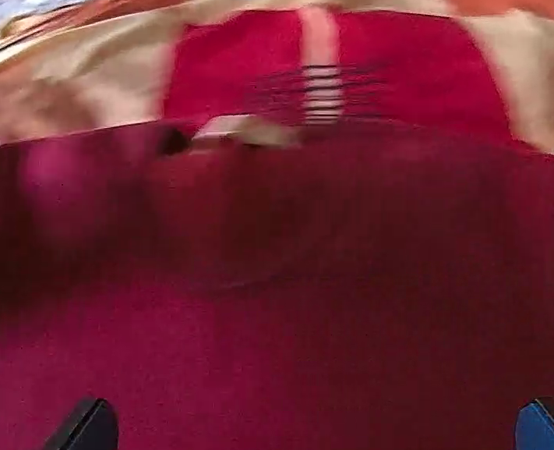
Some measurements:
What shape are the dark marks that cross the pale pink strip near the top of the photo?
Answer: thin, roughly parallel lines
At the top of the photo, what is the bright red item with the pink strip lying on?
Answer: a beige and orange cloth
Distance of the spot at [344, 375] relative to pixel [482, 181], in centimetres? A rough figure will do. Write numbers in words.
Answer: Eleven centimetres
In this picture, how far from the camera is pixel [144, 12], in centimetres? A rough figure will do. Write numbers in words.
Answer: Forty centimetres
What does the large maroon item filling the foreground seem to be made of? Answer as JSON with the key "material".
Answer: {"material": "fabric"}
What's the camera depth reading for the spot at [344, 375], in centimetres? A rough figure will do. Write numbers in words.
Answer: Seventeen centimetres
